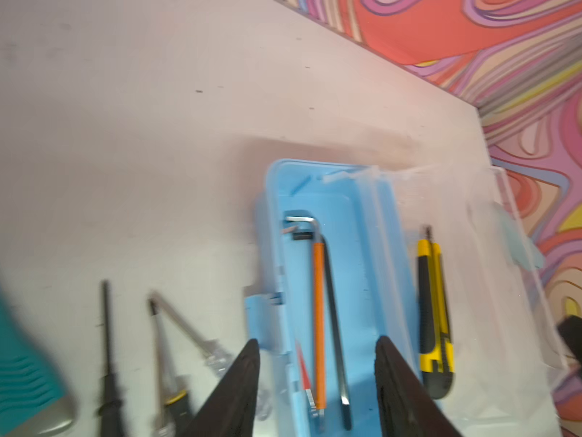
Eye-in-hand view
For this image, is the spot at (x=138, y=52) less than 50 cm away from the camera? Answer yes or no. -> yes
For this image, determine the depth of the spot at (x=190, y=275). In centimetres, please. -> about 24.0 cm
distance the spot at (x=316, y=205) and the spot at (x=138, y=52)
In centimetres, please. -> about 24.7 cm
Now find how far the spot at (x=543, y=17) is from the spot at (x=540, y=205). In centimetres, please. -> about 36.4 cm
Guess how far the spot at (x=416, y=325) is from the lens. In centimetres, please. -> about 24.1 cm
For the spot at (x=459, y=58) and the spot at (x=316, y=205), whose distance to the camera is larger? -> the spot at (x=459, y=58)
